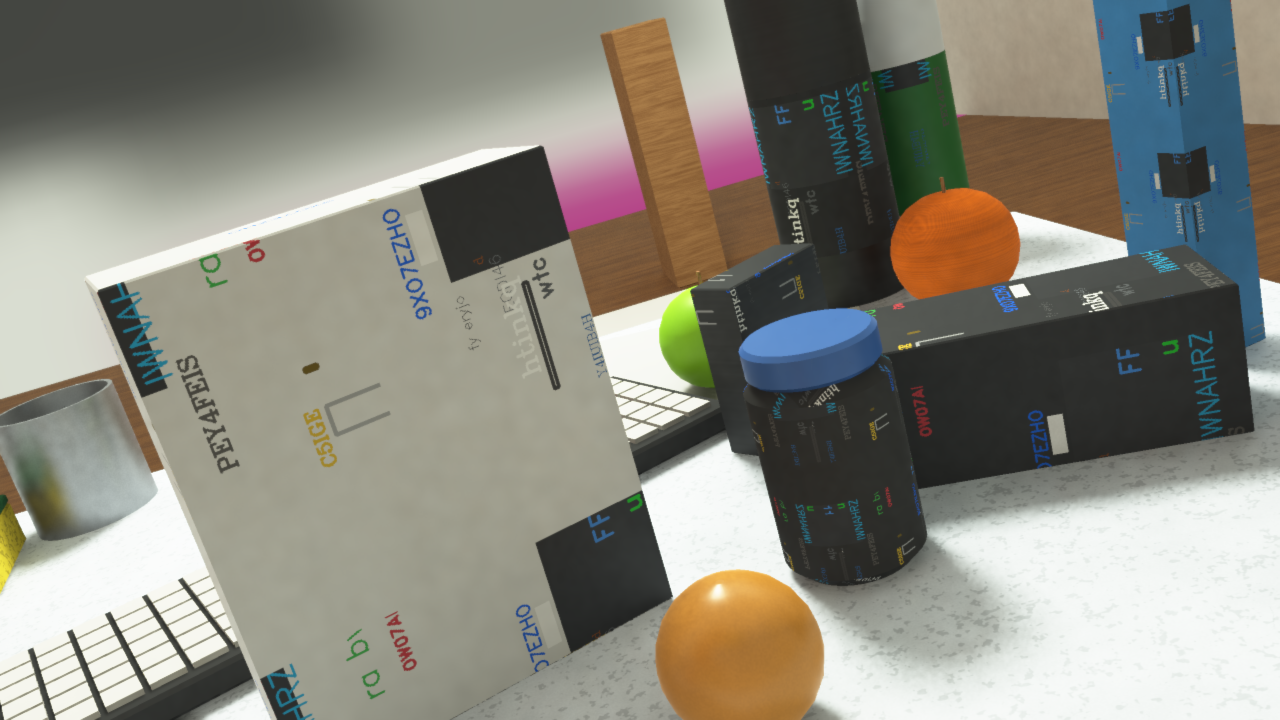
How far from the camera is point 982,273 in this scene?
70.9 centimetres

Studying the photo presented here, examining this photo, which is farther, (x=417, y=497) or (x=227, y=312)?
(x=417, y=497)

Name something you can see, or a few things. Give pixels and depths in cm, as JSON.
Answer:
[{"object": "mug", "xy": [75, 460], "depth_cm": 77.1}, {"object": "jar", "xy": [833, 446], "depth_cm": 43.2}]

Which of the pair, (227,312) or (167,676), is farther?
(167,676)

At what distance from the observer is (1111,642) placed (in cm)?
38.1

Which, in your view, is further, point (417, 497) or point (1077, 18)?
point (1077, 18)

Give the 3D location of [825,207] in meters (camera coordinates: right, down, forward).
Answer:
(0.128, -0.105, 0.782)

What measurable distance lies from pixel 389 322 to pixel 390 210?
0.131 feet

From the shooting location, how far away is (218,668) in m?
0.503

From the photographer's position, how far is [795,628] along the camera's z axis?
14.24 inches

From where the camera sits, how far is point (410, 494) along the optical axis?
1.380 feet

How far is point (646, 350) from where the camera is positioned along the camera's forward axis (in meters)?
0.836

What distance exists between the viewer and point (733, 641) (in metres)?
0.355

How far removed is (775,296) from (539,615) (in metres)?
0.225

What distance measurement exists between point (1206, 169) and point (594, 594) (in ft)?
1.158

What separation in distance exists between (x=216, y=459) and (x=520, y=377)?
114mm

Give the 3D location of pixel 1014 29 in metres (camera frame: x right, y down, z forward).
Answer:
(1.604, -1.416, 4.843)

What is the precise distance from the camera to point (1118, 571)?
41.9 cm
